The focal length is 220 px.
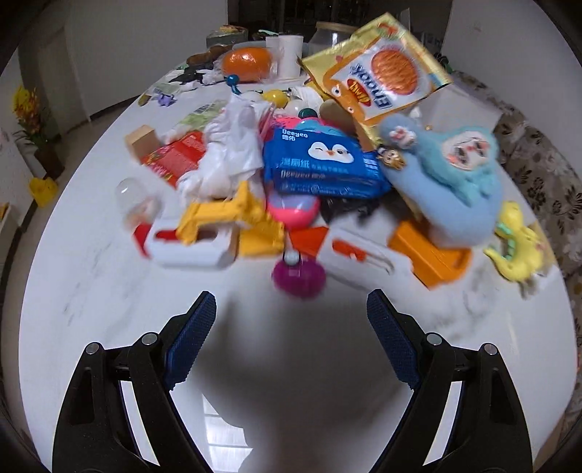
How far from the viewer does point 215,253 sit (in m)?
0.141

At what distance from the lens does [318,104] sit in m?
0.209

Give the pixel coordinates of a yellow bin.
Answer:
(43, 189)

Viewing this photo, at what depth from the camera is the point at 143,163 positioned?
220mm

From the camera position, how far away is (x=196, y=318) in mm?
86

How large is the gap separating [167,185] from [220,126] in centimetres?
10.5

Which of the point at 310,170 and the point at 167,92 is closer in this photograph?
the point at 310,170

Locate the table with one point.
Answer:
(90, 277)

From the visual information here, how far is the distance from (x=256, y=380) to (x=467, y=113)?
39.6 cm

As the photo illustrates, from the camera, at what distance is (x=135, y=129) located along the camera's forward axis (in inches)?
11.06

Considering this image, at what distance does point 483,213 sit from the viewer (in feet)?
0.372

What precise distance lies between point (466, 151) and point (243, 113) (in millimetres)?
147

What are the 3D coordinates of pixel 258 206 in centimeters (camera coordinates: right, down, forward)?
(-2.0, -1.7, 12.8)

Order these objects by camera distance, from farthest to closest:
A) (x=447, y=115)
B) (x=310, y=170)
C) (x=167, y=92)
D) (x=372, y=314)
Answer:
(x=167, y=92) > (x=447, y=115) > (x=310, y=170) > (x=372, y=314)

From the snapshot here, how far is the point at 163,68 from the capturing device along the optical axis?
191.6 centimetres

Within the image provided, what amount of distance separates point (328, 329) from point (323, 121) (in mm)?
164

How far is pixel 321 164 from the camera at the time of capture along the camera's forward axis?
0.442 ft

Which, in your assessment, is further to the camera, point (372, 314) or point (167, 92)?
point (167, 92)

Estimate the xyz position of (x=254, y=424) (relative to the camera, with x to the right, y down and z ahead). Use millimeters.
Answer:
(-23, 112, 98)
